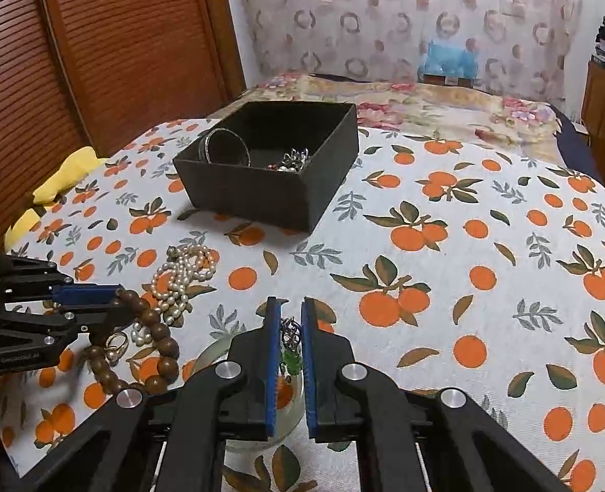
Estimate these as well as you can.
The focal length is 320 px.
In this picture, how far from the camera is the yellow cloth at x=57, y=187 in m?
0.567
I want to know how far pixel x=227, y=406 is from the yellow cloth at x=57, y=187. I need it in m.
0.758
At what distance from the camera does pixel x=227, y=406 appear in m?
0.071
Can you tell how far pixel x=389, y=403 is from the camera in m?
0.069
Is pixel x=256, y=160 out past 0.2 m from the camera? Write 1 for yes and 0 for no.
1
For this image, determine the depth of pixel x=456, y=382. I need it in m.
0.150
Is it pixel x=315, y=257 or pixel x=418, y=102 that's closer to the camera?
pixel x=315, y=257
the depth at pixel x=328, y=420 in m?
0.068
